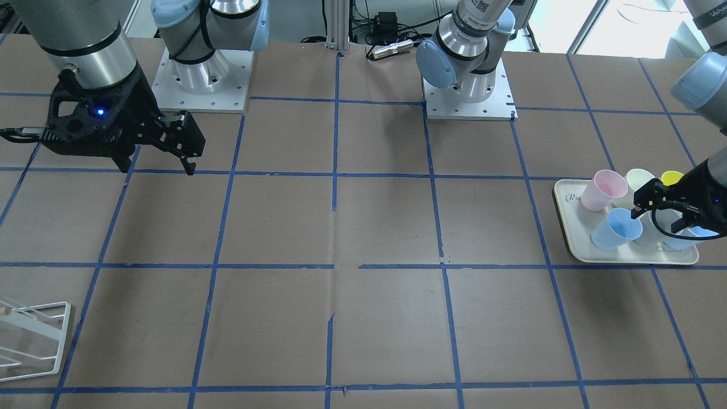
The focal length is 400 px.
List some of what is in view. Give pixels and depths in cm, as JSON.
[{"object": "white wire cup rack", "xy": [32, 338], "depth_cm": 74.6}, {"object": "aluminium frame post", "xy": [338, 11], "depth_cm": 109.0}]
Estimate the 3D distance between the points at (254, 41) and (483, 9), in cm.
51.8
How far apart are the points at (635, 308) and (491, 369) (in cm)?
35.2
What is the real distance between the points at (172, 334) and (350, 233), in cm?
40.8
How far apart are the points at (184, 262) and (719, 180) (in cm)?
97.6
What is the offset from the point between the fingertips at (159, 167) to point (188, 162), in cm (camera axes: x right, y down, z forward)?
5.1, -0.5, -2.1
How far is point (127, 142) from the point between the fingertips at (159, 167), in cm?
17.1
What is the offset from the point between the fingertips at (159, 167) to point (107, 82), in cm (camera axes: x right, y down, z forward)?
3.1, -7.2, -16.2
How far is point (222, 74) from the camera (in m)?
1.07
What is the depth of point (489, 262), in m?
0.87
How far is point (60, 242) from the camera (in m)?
0.85
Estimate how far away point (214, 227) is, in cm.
88.6
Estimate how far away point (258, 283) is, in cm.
82.8
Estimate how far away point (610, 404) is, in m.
0.74
